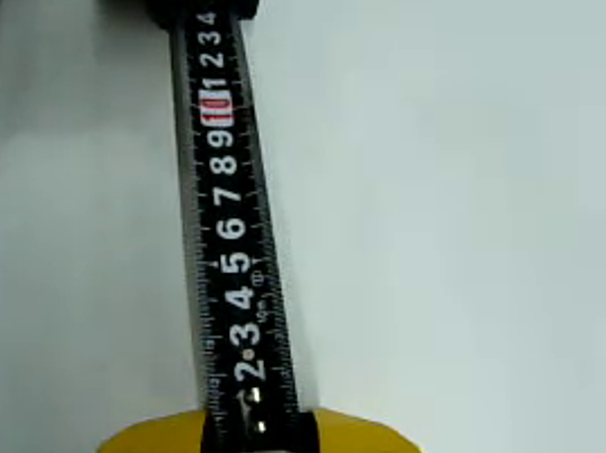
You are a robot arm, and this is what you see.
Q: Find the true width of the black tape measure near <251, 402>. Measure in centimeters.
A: approx. 2.2 cm
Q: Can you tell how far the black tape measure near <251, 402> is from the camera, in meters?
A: approx. 0.106 m
